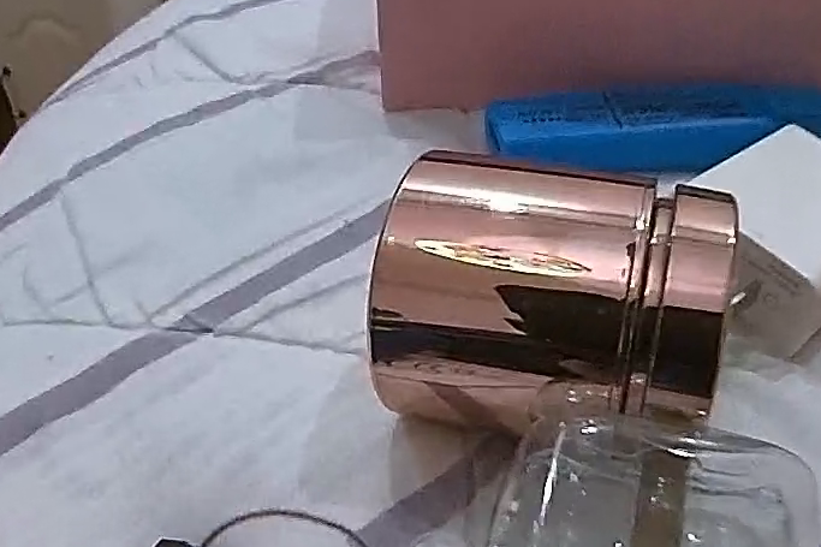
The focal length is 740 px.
Q1. From the rose-gold cylinder at (512,279), how far is the white charger block at (813,208)?
a: 79 mm b: 165 mm
A1. a

Q2. How long would the rose-gold cylinder be if I held it up to a ruler?
a: 72 mm b: 51 mm
A2. b

Q3. Before the grasp: does the rose-gold cylinder fit within a 80 mm grip aperture?
a: Yes b: No
A3. a

